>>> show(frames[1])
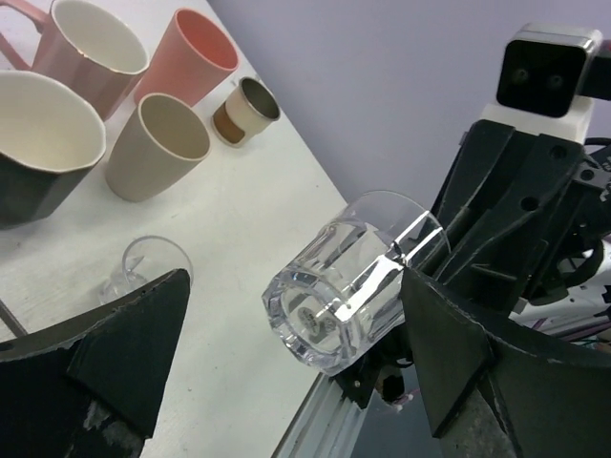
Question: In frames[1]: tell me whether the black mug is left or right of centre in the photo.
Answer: left

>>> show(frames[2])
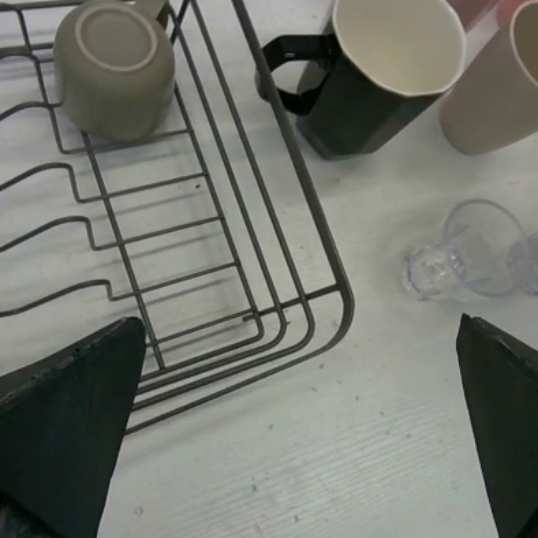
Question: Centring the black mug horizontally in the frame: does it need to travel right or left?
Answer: left

